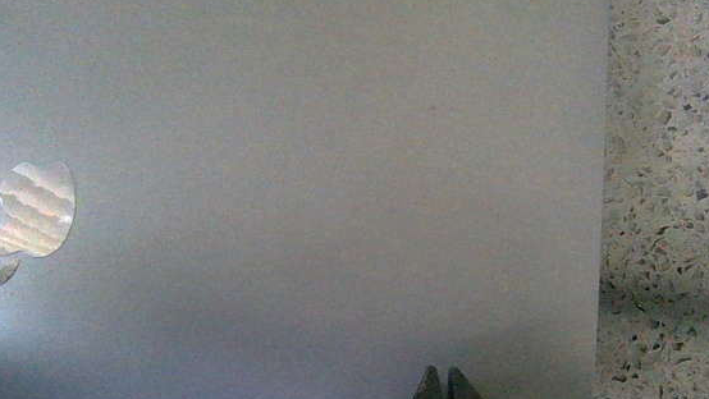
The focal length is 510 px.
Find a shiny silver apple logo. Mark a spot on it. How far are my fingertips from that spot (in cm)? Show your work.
Where the fingertips would meet: at (427, 380), depth: about 10.0 cm
Shiny silver apple logo: at (37, 201), depth: about 12.8 cm
Forward = object depth - fingertip depth = 12.8 - 10.0 = 2.8 cm
Right of the fingertips: about -9.6 cm
Down from the fingertips: about -3.9 cm
Total distance = sqrt(forward^2 + right^2 + down^2) = sqrt(2.8^2 + (-9.6)^2 + (-3.9)^2) = 10.7 cm
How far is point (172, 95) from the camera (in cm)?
12.4
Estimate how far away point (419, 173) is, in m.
0.111
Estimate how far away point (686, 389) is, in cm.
12.7
